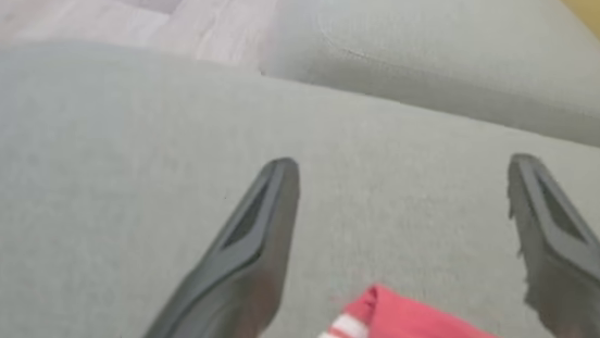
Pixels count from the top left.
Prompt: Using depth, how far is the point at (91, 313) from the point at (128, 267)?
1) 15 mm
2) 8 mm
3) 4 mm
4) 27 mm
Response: 4) 27 mm

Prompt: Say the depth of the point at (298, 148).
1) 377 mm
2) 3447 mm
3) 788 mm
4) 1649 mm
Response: 1) 377 mm

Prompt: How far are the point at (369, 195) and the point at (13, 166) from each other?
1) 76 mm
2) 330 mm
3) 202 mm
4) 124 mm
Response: 3) 202 mm

